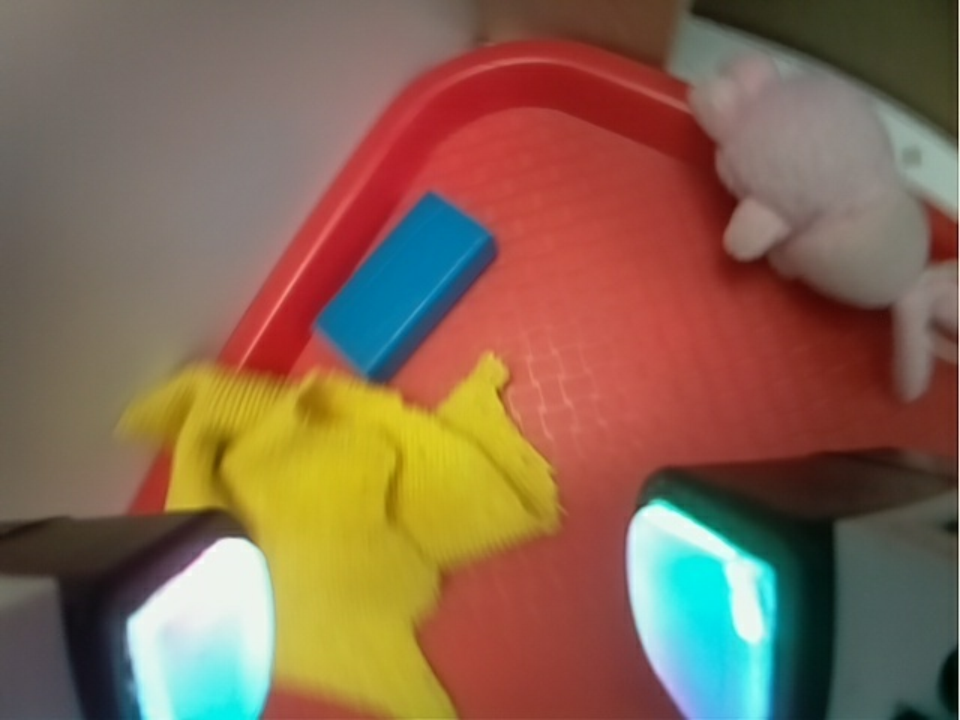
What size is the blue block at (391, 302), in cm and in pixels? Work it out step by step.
Physical size ≈ 6.3 cm
Edge pixels: (345, 357), (467, 215)
Size in pixels = √((467 − 345)² + (357 − 215)²) = 187 px
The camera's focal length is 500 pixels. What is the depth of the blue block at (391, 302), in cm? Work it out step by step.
Distance = focal length × physical size ÷ size in pixels = 500 × 6.3 ÷ 187 = 16.8 cm
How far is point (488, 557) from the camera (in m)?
0.153
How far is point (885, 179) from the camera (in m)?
0.111
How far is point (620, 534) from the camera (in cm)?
14.5
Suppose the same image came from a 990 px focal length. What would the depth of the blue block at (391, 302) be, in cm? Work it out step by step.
Distance = focal length × physical size ÷ size in pixels = 990 × 6.3 ÷ 187 = 33.4 cm
